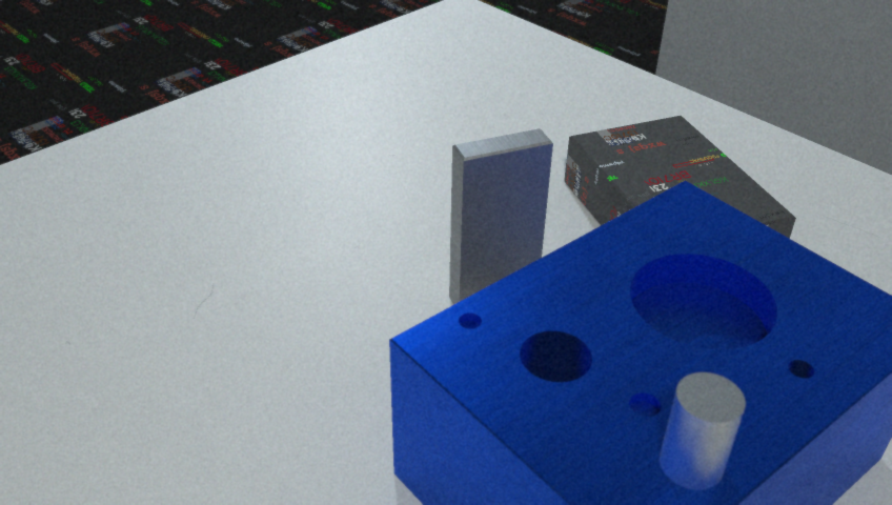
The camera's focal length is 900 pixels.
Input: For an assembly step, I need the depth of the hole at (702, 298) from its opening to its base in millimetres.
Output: 12 millimeters
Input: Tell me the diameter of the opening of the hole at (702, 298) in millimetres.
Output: 44 millimeters
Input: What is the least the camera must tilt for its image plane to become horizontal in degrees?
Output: 52 degrees
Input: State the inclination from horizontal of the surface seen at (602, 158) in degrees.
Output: 0 degrees
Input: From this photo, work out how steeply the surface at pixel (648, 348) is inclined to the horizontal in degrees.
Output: 0 degrees
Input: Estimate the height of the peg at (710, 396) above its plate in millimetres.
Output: 24 millimeters
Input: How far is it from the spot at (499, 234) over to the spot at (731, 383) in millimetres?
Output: 139 millimeters
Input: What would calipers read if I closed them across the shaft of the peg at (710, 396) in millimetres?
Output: 16 millimeters
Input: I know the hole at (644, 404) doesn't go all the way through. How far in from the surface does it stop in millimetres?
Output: 3 millimeters
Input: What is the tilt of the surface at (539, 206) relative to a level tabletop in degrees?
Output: 90 degrees
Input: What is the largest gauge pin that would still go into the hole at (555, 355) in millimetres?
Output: 20 millimeters
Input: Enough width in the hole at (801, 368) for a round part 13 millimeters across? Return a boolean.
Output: false
